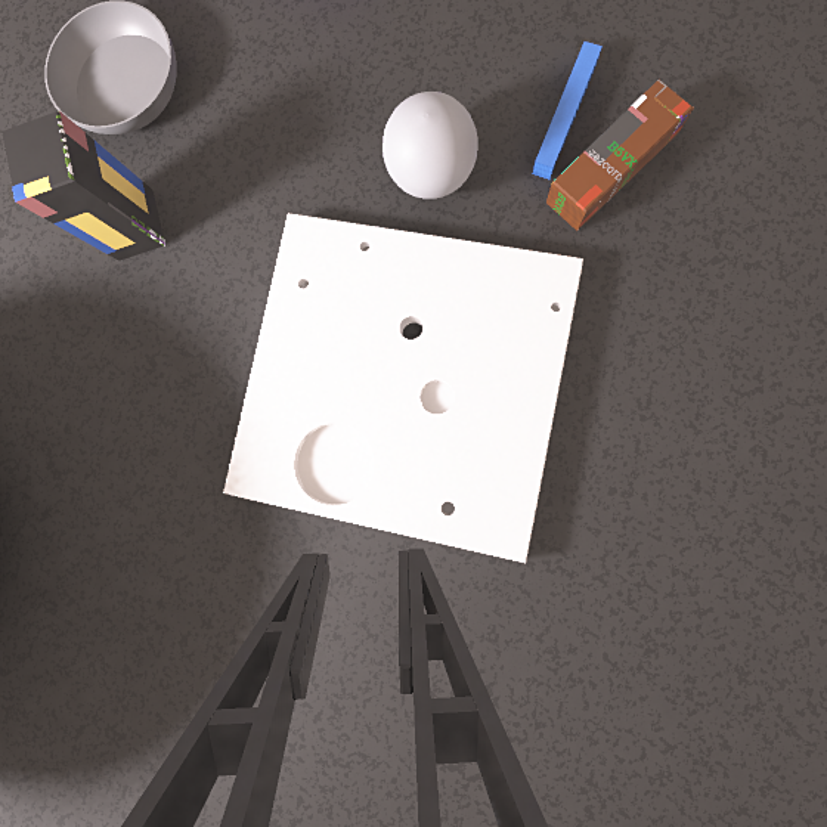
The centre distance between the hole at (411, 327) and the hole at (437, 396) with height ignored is 3.4 centimeters.
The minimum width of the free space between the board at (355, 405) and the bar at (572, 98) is 4.1 centimeters.
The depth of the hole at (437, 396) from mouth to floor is 0.5 centimeters.
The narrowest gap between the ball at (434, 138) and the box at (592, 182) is 3.5 centimeters.
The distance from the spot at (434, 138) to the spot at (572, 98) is 7.7 centimeters.
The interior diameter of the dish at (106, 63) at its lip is 6.7 centimeters.
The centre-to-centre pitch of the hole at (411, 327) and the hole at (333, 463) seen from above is 7.1 centimeters.
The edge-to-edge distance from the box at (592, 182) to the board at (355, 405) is 1.7 centimeters.
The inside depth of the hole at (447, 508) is 1.0 centimeters.
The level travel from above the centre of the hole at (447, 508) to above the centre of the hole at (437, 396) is 5.0 centimeters.
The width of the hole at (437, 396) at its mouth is 1.6 centimeters.
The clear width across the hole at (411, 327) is 1.1 centimeters.
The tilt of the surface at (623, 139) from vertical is 90 degrees.
